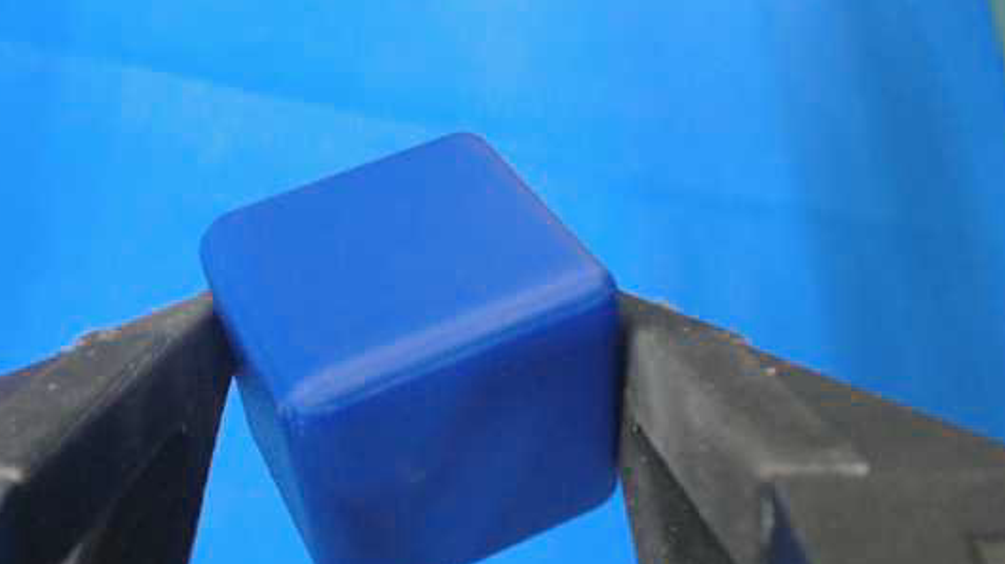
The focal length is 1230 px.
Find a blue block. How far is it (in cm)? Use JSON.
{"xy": [417, 390], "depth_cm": 13.0}
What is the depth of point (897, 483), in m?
0.085
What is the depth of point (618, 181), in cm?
55.9
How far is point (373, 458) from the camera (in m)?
0.132
